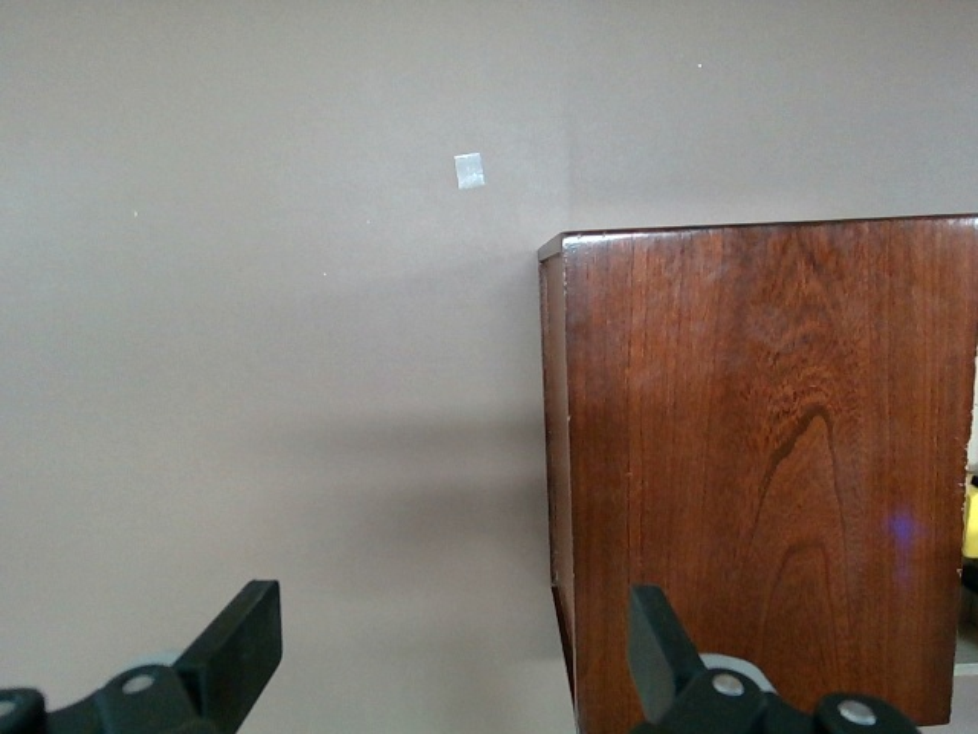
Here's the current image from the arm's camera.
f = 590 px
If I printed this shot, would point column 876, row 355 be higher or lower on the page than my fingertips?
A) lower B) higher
B

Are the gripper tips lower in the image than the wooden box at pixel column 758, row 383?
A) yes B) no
A

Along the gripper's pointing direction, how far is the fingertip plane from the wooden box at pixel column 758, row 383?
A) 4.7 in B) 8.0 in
B

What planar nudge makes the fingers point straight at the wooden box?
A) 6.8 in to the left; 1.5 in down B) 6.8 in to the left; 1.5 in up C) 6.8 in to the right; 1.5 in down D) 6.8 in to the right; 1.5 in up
D

